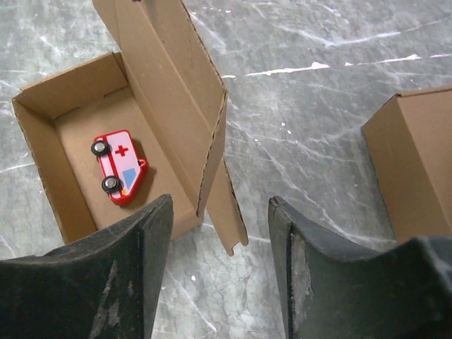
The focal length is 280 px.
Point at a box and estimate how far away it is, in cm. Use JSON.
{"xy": [408, 133], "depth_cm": 23.4}
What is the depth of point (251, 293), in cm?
24.4
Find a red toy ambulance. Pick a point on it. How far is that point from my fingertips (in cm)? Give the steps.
Where the fingertips would meet: at (225, 198), depth ≈ 14.9 cm
Red toy ambulance: at (123, 169), depth ≈ 25.8 cm
Forward = object depth − fingertip depth = 25.8 − 14.9 = 10.9 cm
Right of the fingertips ≈ -9.8 cm
Down from the fingertips ≈ -1.5 cm
Distance = √(forward² + right² + down²) = √(10.9² + (-9.8)² + (-1.5)²) = 14.7 cm
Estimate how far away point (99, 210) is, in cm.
26.5
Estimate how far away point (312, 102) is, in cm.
31.1
